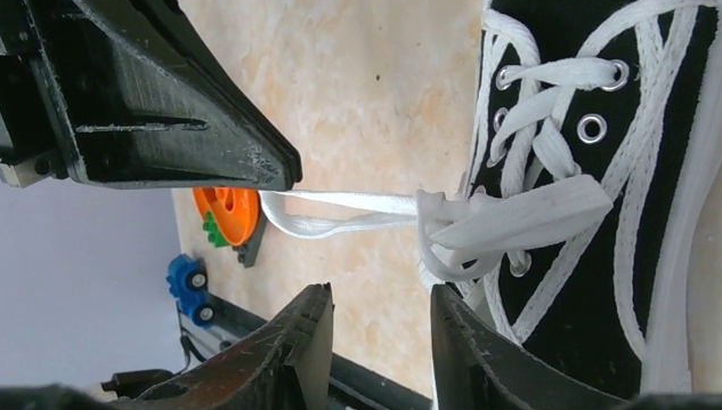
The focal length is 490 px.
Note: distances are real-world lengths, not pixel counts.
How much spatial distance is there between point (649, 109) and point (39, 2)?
7.51 inches

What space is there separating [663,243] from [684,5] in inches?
2.55

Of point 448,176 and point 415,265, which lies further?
point 415,265

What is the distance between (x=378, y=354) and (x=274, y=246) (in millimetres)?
165

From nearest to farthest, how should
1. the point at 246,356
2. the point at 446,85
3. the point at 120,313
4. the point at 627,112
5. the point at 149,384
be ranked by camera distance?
the point at 246,356 → the point at 627,112 → the point at 446,85 → the point at 149,384 → the point at 120,313

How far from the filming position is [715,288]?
0.16 meters

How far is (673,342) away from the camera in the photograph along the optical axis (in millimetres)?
157

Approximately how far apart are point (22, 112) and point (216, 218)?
31.5cm

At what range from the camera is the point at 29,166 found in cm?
18.6

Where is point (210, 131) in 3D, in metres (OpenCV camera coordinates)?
(-0.055, -0.026, 0.185)

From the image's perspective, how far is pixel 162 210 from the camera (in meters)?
0.77

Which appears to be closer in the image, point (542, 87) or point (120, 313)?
point (542, 87)

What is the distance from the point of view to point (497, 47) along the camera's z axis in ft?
0.57

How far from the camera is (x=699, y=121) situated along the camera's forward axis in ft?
0.43

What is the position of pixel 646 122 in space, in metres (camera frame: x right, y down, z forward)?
(0.076, -0.022, 0.128)

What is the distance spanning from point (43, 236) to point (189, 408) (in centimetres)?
74.2

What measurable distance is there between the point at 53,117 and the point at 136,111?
3.0cm

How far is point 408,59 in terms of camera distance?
27.8 centimetres

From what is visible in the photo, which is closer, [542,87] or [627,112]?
[627,112]

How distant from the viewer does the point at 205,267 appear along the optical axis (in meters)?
0.65

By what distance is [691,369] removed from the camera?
0.562 feet

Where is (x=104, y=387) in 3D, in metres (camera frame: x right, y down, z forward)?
(-0.224, 0.160, 0.437)

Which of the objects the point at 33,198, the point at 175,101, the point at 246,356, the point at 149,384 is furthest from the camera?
the point at 33,198
